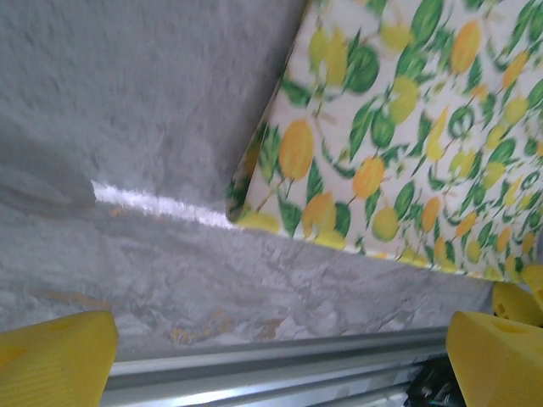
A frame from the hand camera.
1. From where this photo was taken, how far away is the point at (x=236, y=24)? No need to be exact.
11 centimeters
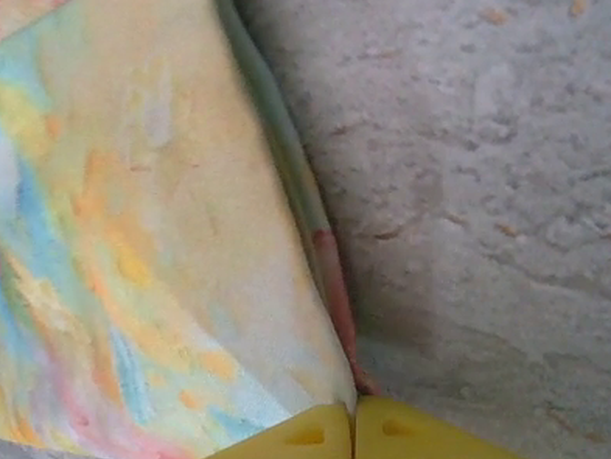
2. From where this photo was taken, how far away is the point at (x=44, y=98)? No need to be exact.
12 centimeters
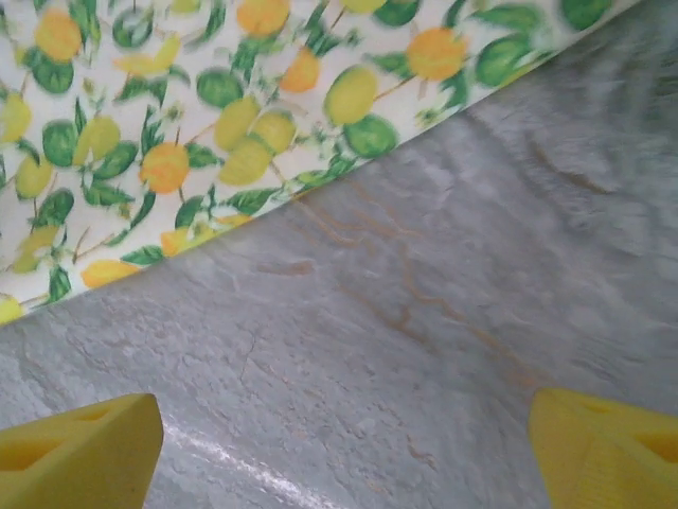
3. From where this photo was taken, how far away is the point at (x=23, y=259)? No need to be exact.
17 centimeters
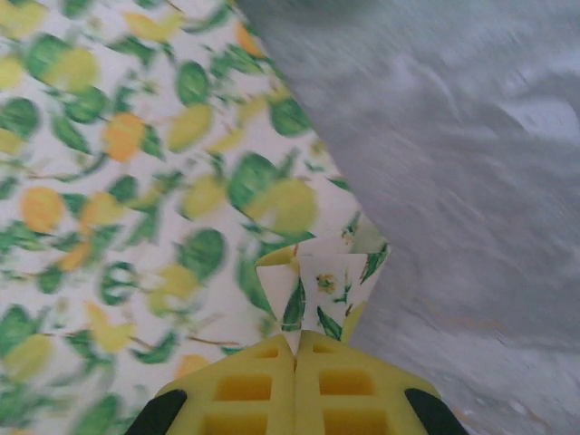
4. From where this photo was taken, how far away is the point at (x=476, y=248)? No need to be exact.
16 centimeters
